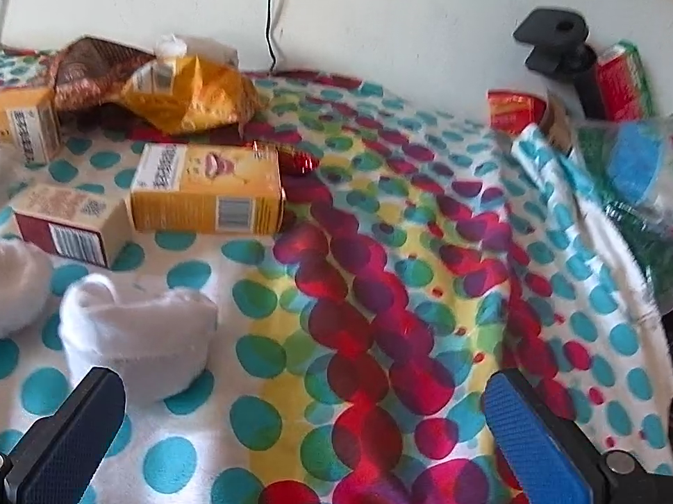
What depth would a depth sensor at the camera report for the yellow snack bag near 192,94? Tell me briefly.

Its depth is about 0.309 meters.

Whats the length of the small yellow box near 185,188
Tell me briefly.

Around 0.085 meters, longest side.

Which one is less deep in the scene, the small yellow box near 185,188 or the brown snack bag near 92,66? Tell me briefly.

That would be the small yellow box.

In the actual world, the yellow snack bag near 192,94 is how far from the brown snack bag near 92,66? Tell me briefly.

Close to 0.087 meters.

